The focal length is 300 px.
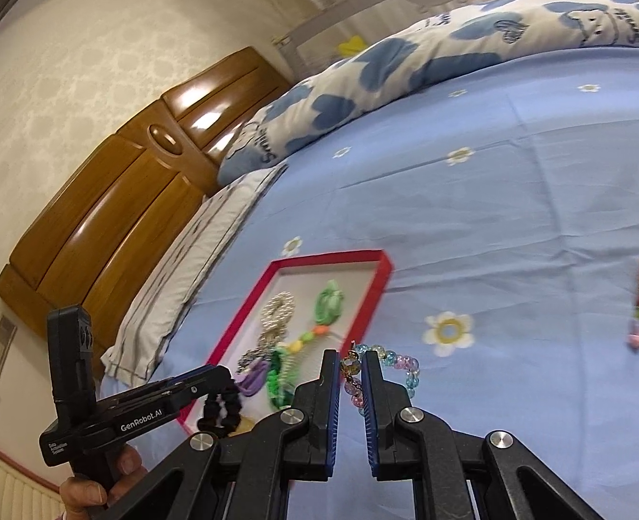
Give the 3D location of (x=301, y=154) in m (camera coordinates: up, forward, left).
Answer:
(0.341, 0.908, 0.063)

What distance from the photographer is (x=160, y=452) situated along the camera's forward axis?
13.42 inches

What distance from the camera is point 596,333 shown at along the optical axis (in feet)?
0.47

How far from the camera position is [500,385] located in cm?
17.2

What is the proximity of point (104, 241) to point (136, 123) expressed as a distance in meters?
0.52

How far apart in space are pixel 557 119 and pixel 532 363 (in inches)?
15.76

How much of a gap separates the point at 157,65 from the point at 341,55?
1002 millimetres

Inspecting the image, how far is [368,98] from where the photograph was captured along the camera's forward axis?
30.72 inches

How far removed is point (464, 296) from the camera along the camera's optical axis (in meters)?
0.25

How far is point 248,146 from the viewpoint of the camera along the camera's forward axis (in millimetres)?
989

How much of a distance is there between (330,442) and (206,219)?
2.831ft

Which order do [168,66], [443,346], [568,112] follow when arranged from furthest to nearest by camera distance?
[168,66]
[568,112]
[443,346]

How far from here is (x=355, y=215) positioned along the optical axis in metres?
0.47

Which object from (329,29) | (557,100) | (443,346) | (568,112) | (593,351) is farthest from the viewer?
(329,29)

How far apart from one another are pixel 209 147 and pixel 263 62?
2.488 feet

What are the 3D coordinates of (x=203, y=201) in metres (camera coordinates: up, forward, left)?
(0.243, 1.121, 0.473)

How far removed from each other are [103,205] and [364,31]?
4.842 feet

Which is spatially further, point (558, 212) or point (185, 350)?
point (185, 350)

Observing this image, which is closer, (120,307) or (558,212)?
(558,212)

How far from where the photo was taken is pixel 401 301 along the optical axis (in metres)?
0.29

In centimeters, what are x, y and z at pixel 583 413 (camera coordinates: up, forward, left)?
(-9.8, 11.4, -17.1)

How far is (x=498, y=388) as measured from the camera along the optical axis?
0.562ft

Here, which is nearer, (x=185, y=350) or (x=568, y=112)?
(x=568, y=112)
